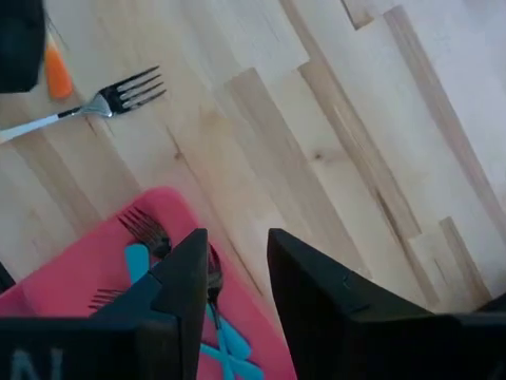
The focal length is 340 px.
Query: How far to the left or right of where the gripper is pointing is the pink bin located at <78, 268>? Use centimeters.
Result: left 13.2
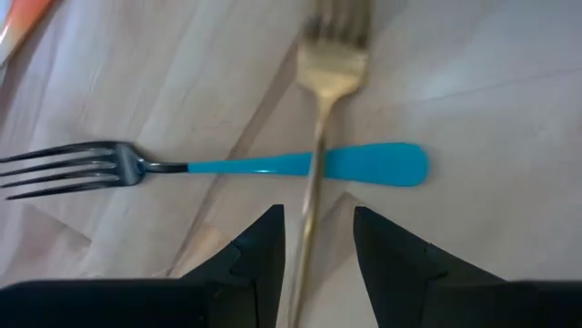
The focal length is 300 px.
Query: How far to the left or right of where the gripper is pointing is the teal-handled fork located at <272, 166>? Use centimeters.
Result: left 1.9
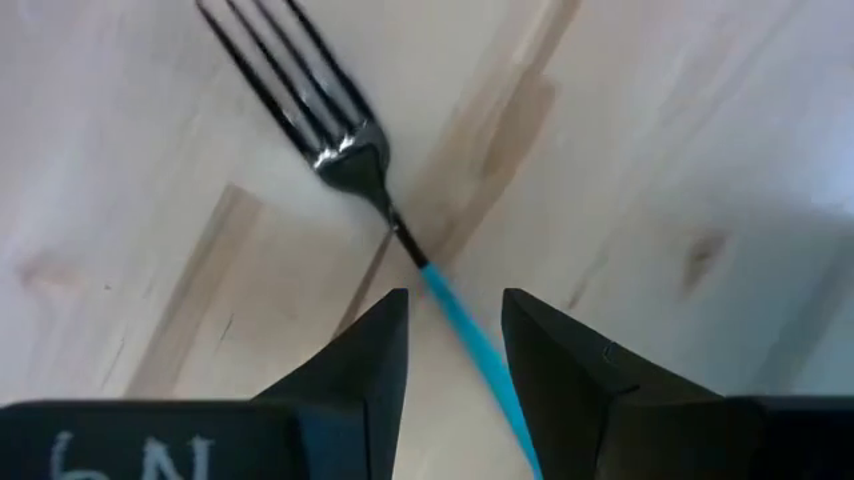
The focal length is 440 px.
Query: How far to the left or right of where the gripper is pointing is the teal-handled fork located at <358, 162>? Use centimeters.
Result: left 2.9
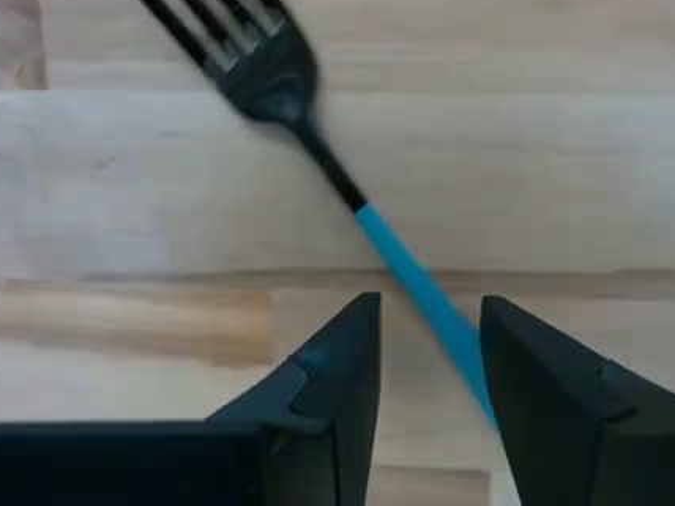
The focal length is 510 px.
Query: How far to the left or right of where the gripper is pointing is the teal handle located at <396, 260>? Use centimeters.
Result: left 0.7
